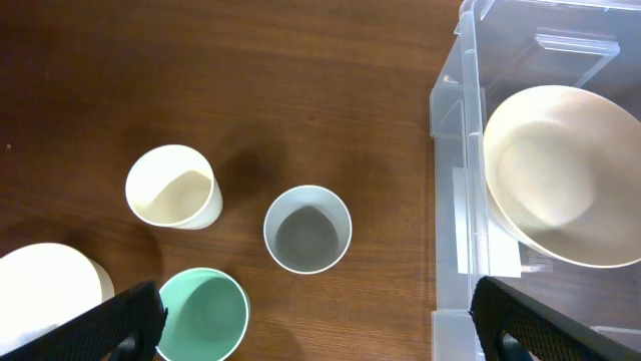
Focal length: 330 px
Input: So is the green cup left of the fingers, or right of them? Tell me briefly.
Output: Left!
Input: If I want the jaws centered on the green cup vertically in the wrist view, how far up or down do I go? (in centimetres) Answer in a sentence.
Output: I'd say 18.5 centimetres down.
Input: if the hand moves 40 centimetres straight ahead, does it still fall short of the green cup
Reply YES or NO.
Output: NO
